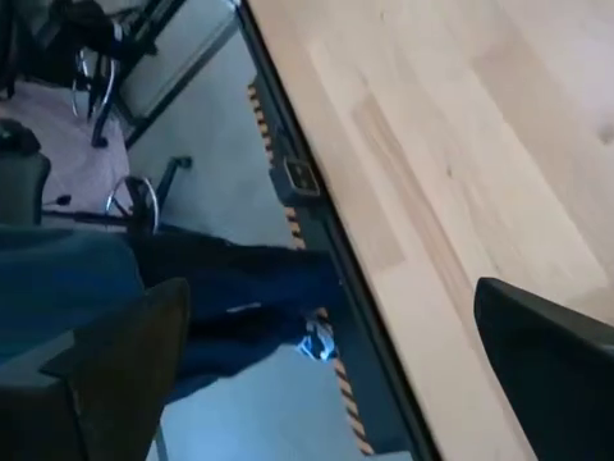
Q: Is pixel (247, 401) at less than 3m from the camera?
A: Yes
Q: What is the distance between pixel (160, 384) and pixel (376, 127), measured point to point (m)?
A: Approximately 0.406m
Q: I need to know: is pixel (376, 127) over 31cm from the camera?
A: Yes
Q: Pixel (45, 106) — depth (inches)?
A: Approximately 85.5in
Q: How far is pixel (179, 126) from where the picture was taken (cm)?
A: Approximately 199.9cm
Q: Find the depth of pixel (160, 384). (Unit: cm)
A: Approximately 8.6cm
